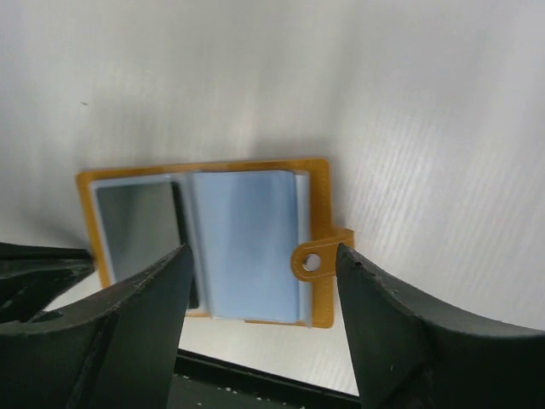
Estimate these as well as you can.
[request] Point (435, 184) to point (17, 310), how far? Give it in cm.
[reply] About 25.2 cm apart.
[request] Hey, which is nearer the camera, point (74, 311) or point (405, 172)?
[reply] The nearer one is point (74, 311).
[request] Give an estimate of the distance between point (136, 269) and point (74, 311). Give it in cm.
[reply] Straight line: 14.5 cm.
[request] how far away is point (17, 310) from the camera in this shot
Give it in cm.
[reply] Depth: 19.1 cm.
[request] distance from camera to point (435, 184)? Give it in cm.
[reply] Somewhere near 18.9 cm.
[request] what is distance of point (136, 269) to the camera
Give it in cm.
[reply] 21.6 cm or so.
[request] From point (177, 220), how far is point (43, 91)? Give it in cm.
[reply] It's about 11.5 cm.
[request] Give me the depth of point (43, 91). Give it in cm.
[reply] Point (43, 91) sits about 20.3 cm away.
